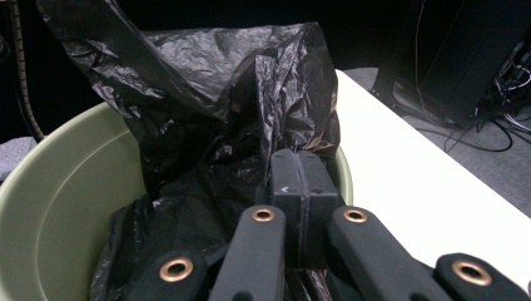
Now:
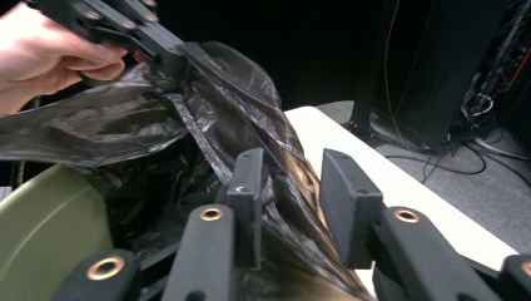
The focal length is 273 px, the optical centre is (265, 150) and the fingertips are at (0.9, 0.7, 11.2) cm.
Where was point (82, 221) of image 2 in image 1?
[116, 163]
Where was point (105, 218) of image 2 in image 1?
[139, 165]
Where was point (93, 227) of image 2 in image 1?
[127, 171]
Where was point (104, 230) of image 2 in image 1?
[138, 175]
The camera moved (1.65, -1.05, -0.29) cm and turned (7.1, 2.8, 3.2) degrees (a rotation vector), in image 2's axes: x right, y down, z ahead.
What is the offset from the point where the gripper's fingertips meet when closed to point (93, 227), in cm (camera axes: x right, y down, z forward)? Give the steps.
Match in image 1: (127, 171)
Lens distortion: small, but there's too little parallax to triangulate reliably
Depth by eye ≈ 24.8 cm
Right of the camera ≈ -15.8 cm
Down from the camera ≈ 7.1 cm
From the fingertips = (right, down, depth) − fingertips = (-15.8, 7.1, 24.8) − (0.9, 0.7, 11.2) = (-16.7, 6.4, 13.6) cm
Between the fingers? no
